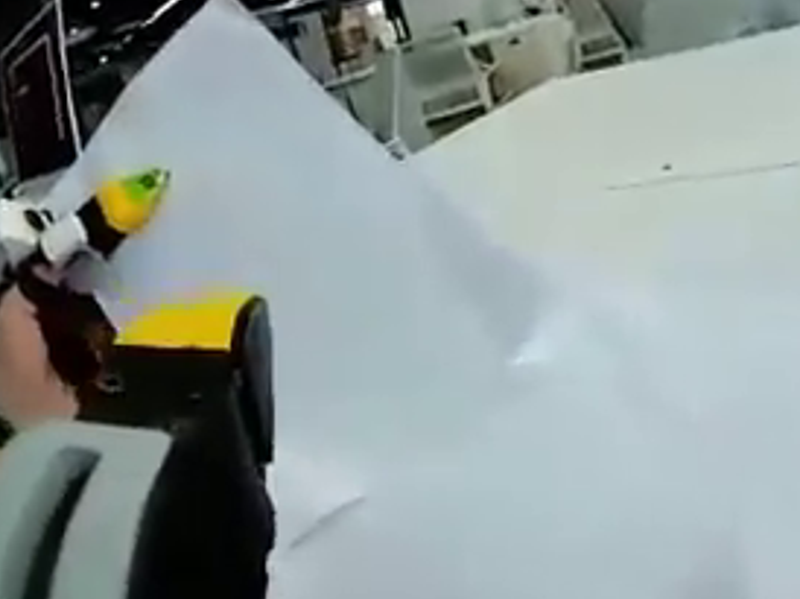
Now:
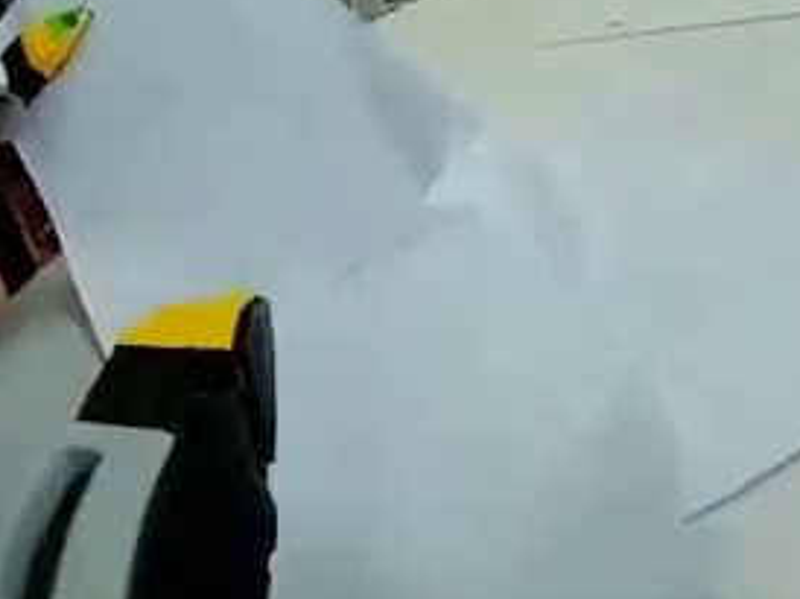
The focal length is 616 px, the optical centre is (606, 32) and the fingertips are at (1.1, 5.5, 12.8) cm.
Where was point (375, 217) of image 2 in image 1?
[458, 385]
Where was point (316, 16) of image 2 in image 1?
[386, 178]
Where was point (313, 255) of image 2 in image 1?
[403, 419]
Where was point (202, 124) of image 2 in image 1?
[290, 288]
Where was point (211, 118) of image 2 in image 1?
[298, 283]
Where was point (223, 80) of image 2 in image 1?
[309, 249]
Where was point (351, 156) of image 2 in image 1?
[440, 328]
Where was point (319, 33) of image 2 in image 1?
[390, 196]
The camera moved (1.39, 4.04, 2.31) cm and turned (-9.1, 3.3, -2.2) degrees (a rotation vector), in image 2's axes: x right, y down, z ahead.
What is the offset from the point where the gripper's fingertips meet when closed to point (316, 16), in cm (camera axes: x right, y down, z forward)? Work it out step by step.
In image 1: (386, 178)
Lens distortion: too large to triangulate
Depth ≈ 28.2 cm
Right of the camera ≈ -14.4 cm
Down from the camera ≈ -0.8 cm
Offset = (right, down, depth) − fingertips = (-14.4, -0.8, 28.2) − (1.1, 5.5, 12.8) = (-15.5, -6.3, 15.4) cm
If I closed now, would that point be between the fingertips? no
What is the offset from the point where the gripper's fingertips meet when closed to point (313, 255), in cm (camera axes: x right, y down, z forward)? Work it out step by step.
In image 1: (403, 419)
Lens distortion: significant, but it mostly cancels in the depth
Corrected for the turn = (403, 419) rotated by (9.1, -3.3, 2.2) degrees = (369, 292)
Parallax in x = 369 − 313 = 56 px
Pixels from centre = 369 − 606 = -237 px
Depth = (focal length × move right − pixels from centre × move ahead) ÷ parallax = (616 × 1.39 − (-237) × 2.31) ÷ 56 = (856.24 − (-547.47)) ÷ 56 = 1403.71 ÷ 56 = 25.1 cm
Right of the camera ≈ -13.7 cm
Down from the camera ≈ 10.4 cm
Offset = (right, down, depth) − fingertips = (-13.7, 10.4, 25.1) − (1.1, 5.5, 12.8) = (-14.8, 4.9, 12.3) cm
If I closed now, would that point be between the fingertips? no
